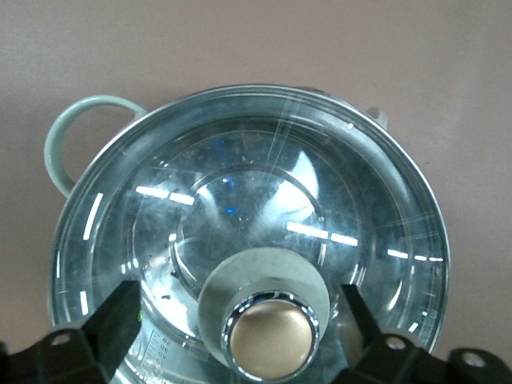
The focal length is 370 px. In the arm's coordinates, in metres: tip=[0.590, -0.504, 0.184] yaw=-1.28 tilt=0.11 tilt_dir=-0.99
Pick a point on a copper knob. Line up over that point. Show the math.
Copper knob: pixel (271, 338)
Where the gripper would land: (239, 306)
Offset right in the picture ~ 0.013 m
Offset up in the picture ~ -0.013 m
Picture right, in the arm's axes = (cos(yaw), sin(yaw)) = (cos(-1.28), sin(-1.28)) = (0.287, -0.958)
Picture up, in the arm's axes = (-sin(yaw), cos(yaw)) = (0.958, 0.287)
Move = offset right * picture right + offset up * picture up = 0.013 * (0.287, -0.958) + (-0.013) * (0.958, 0.287) = (-0.009, -0.016) m
Target = tip + move = (0.590, -0.504) + (-0.009, -0.016) = (0.581, -0.520) m
Distance to move = sqrt((-0.009)**2 + (-0.016)**2) = 0.018 m
Lined up already (within 0.02 m)? 0.018 < 0.02, so yes
